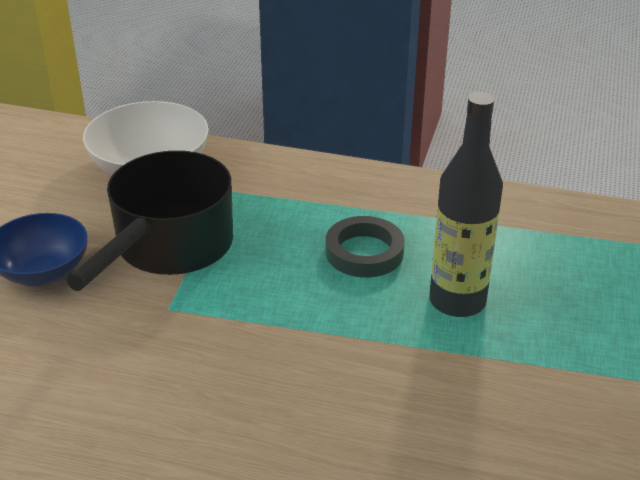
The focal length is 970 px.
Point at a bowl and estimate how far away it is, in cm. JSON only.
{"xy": [41, 248], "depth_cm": 136.5}
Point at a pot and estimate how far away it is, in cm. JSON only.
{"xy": [166, 197], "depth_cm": 144.6}
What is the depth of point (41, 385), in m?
1.17
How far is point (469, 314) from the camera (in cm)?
126.3
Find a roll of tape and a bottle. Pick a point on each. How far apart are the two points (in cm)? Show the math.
Roll of tape: pixel (364, 262), depth ≈ 131.4 cm
Bottle: pixel (467, 218), depth ≈ 116.8 cm
Gap in the image plane ≈ 13.0 cm
Depth gap = 131.4 - 116.8 = 14.6 cm
Total distance = sqrt(gap in the image plane^2 + depth gap^2) = sqrt(13.0^2 + 14.6^2) = 19.5 cm
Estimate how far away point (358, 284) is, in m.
1.31
